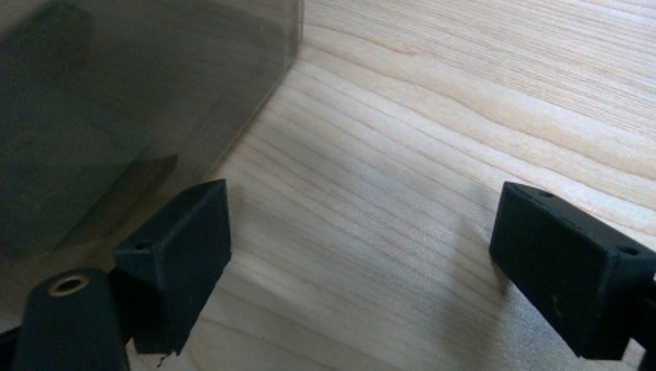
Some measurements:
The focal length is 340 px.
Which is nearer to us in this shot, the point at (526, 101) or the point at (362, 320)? the point at (362, 320)
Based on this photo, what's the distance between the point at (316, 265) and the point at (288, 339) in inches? 0.8 inches
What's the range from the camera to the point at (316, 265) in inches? 3.9 inches
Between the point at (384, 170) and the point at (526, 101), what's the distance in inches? 2.6 inches
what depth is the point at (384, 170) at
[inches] 4.5 inches
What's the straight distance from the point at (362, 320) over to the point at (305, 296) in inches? 0.7 inches
